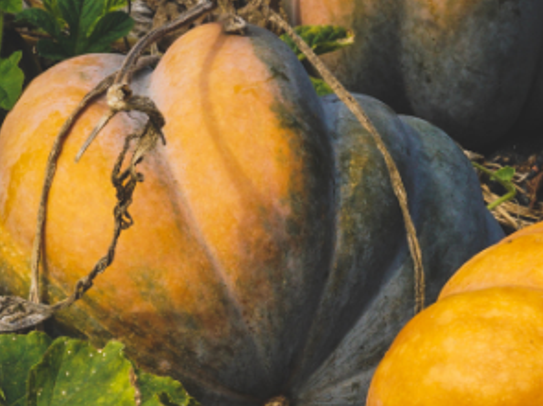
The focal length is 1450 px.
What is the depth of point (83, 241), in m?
0.803
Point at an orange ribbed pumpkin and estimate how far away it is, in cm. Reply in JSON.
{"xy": [236, 278], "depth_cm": 81.0}
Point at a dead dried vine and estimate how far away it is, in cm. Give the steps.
Location: (378, 142)
Edges: (271, 10), (422, 307)
Span in pixels = √((422 − 271)² + (307 − 10)²) = 333 px
Physical span ≈ 19.4 cm
Distance = focal length × physical span / span in pixels = 1450 × 19.4 / 333 = 84.5 cm
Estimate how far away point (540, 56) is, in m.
1.123
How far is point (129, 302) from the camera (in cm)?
80.4
